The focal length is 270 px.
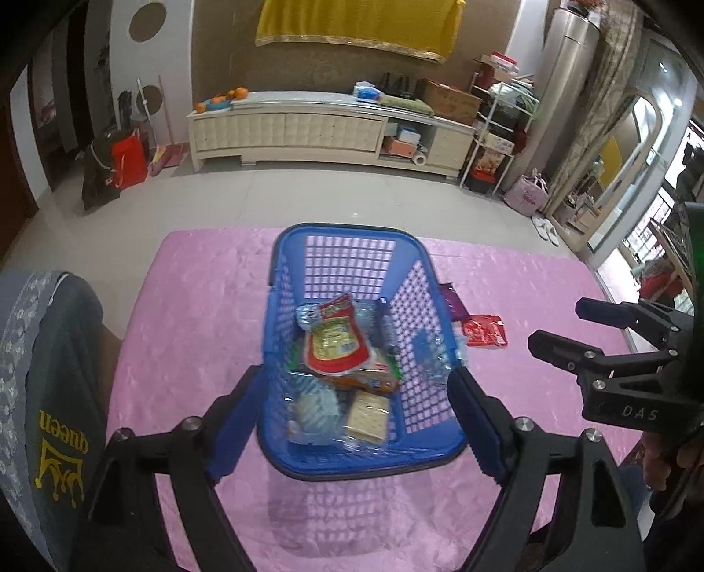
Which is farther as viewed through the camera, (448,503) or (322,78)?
(322,78)

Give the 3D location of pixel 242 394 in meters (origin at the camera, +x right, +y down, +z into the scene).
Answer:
(-0.042, 0.036, 0.088)

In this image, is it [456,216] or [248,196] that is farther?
[456,216]

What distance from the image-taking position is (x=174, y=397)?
25.8cm

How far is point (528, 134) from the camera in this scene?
1.254 meters

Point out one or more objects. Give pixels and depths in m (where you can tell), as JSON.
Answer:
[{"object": "red-and-yellow packet", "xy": [334, 347], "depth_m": 0.306}, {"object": "cracker packet", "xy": [367, 416], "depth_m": 0.260}, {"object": "blue mesh basket", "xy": [347, 233]}]

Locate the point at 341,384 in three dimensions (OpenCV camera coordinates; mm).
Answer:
(-17, 97, 281)

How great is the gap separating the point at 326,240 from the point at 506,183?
1.784 metres

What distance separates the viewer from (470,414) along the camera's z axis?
8.3cm

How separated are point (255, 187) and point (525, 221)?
167.9 cm

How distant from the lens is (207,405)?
0.869ft

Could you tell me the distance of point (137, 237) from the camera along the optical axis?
3.006 feet

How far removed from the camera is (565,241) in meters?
1.511

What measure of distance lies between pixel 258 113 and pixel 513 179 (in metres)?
1.630

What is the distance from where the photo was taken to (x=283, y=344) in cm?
25.3

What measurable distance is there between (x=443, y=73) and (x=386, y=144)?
67.7 cm

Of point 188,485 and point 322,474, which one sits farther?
point 322,474

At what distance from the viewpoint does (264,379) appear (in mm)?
107
